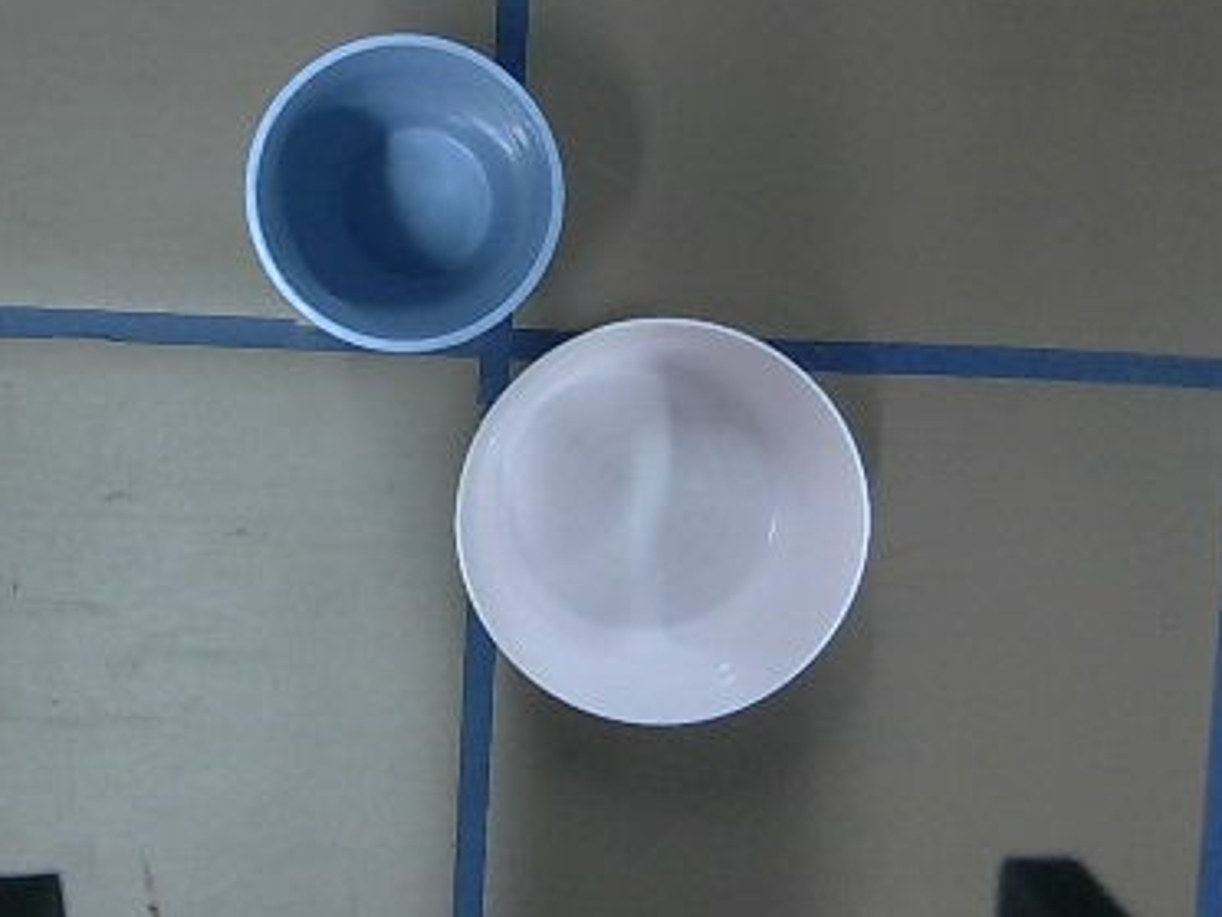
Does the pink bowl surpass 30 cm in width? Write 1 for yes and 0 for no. 0
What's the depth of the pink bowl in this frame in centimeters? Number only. 48
